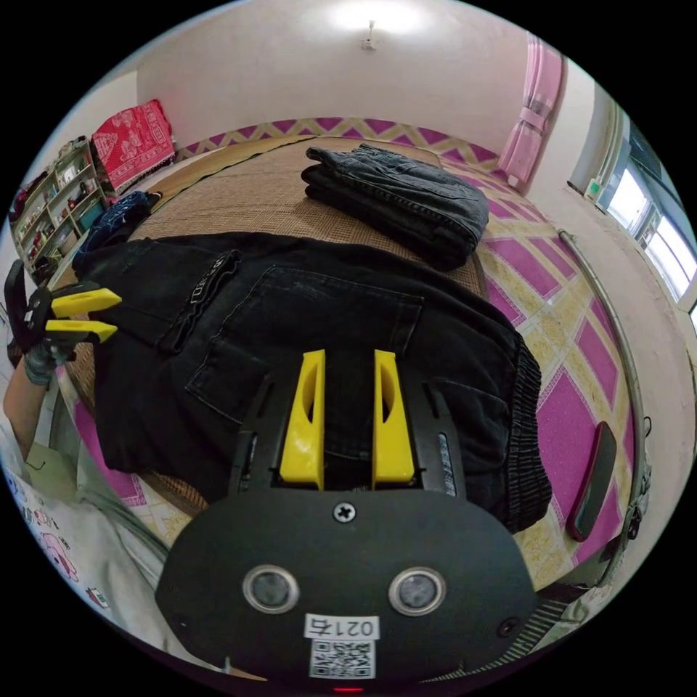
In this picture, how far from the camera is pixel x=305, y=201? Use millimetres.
About 355mm.
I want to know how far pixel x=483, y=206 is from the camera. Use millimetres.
About 276mm.
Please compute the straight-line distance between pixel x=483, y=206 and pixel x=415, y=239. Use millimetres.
About 179mm.
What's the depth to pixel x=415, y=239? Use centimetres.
About 27.3cm.
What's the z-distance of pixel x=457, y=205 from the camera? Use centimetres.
About 24.2cm.
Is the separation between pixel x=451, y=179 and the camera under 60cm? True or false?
True.
